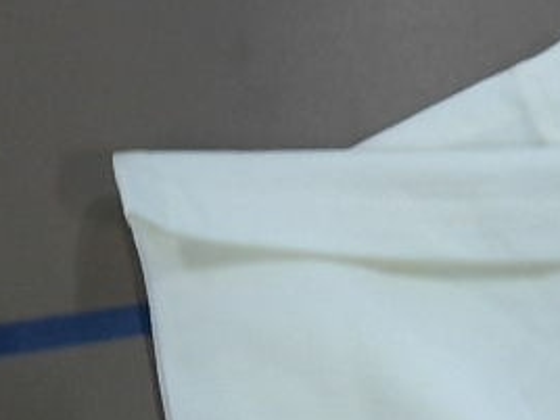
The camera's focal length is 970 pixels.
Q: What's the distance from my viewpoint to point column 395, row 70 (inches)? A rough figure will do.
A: Around 13 in
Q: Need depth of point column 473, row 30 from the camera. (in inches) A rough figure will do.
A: Around 13 in
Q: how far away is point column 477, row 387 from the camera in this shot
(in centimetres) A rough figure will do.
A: Around 30 cm
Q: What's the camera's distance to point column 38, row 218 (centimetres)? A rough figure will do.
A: Around 29 cm
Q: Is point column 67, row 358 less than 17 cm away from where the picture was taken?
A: No
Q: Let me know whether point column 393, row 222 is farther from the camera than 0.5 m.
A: No
